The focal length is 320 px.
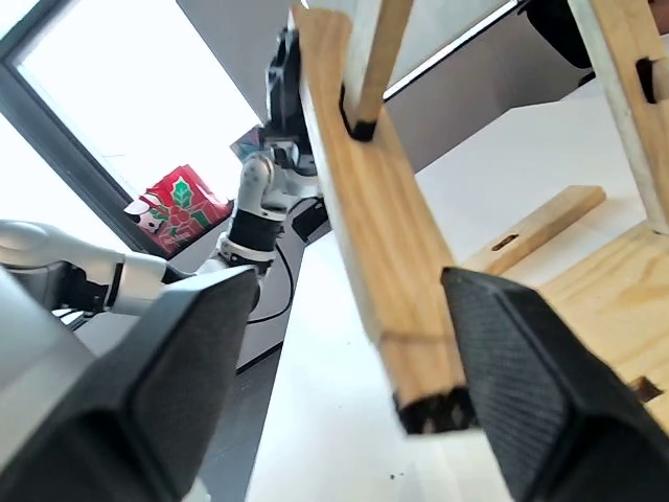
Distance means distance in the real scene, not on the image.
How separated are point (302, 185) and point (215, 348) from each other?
0.944 ft

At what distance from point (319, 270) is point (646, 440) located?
0.668m

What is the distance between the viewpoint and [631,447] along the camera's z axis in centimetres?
4.4

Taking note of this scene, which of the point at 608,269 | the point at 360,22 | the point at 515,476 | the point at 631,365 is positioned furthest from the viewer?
the point at 608,269

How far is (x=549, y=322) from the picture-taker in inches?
2.48

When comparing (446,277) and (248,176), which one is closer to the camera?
(446,277)

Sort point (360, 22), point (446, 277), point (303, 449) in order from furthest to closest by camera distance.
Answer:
1. point (303, 449)
2. point (360, 22)
3. point (446, 277)

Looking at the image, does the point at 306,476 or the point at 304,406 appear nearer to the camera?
the point at 306,476

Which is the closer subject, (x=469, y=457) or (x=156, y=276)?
(x=469, y=457)

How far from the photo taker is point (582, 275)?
24.3 cm

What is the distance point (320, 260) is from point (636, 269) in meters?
0.589

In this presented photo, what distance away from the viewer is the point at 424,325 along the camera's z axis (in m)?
0.108

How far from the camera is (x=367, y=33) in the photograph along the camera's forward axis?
5.16 inches

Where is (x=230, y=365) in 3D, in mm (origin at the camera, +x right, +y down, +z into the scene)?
(-29, 26, 84)

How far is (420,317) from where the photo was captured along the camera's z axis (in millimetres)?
109

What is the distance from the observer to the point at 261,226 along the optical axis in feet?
1.256

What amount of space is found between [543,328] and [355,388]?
0.947 ft

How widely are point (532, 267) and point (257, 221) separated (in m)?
0.302

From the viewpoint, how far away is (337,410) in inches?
12.49

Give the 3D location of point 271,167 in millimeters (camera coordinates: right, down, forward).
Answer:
(-74, -108, 345)

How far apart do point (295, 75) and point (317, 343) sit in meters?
0.326

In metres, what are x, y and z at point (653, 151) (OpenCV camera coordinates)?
(0.207, -0.076, 0.205)

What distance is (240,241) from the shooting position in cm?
39.0
